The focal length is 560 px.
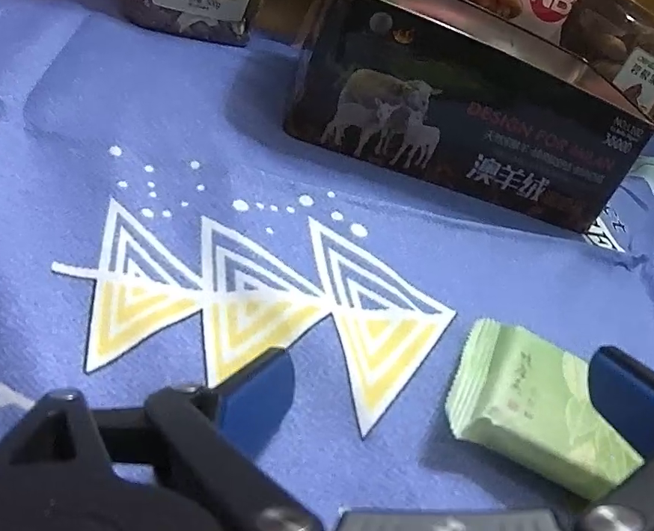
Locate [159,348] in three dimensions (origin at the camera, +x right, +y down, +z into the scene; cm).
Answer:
(-5.0, 2.5, 15.9)

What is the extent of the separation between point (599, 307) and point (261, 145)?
0.189 metres

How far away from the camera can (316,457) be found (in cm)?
15.2

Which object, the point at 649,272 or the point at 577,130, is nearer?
the point at 577,130

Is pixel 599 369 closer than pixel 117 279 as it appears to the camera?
Yes

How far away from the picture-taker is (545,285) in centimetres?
25.9

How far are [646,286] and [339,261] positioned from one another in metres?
0.203

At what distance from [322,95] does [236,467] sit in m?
0.228

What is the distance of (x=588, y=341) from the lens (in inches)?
9.40

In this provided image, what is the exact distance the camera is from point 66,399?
0.093m

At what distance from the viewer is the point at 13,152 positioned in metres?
0.186

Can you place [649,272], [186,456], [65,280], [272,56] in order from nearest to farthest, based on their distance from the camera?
[186,456] < [65,280] < [649,272] < [272,56]

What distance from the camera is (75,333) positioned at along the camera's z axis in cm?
14.9

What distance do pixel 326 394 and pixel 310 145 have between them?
0.513 ft

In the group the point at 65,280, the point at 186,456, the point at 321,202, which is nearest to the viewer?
the point at 186,456

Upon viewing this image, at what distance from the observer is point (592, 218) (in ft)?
1.061

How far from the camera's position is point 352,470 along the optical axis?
15.2cm

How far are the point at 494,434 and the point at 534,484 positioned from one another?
0.027 meters

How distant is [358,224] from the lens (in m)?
0.239

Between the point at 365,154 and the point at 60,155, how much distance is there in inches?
6.28

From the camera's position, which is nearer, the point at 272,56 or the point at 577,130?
the point at 577,130

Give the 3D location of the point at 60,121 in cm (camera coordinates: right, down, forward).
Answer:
(-11.6, -5.7, 21.3)

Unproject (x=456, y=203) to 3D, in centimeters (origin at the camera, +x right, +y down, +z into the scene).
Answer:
(7.0, -3.4, 29.8)
